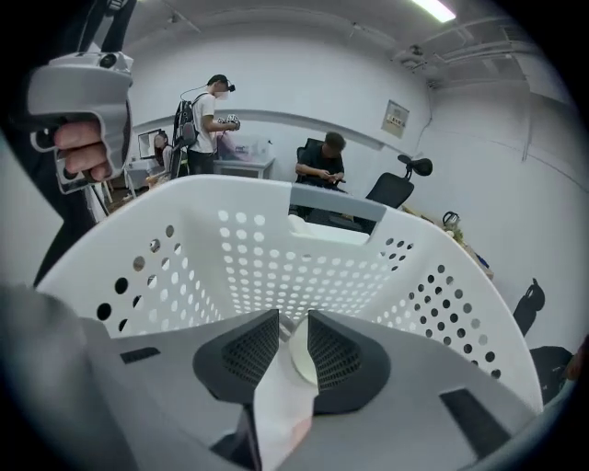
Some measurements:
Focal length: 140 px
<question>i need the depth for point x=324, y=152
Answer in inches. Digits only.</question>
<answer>55.6</answer>
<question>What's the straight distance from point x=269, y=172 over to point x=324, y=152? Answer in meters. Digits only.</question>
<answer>1.158</answer>
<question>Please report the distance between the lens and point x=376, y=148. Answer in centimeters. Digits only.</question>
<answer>192.9</answer>
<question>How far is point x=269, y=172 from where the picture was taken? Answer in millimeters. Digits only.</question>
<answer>2261</answer>
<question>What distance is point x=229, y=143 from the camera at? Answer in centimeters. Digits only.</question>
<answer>130.4</answer>
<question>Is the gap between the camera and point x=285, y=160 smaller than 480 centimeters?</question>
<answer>yes</answer>
